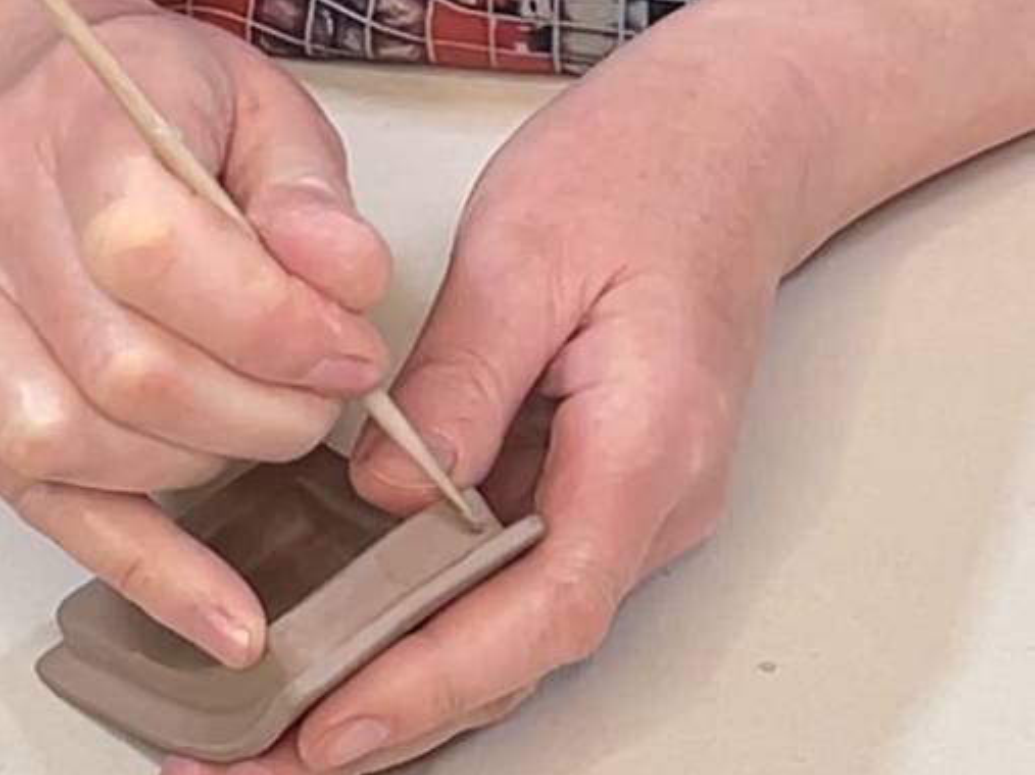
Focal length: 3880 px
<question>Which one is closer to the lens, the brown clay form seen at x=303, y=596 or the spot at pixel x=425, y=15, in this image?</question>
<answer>The brown clay form seen at x=303, y=596</answer>
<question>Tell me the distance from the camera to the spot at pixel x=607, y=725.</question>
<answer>About 0.730 metres</answer>
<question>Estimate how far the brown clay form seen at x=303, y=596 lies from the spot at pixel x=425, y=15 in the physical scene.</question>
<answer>About 0.211 metres</answer>
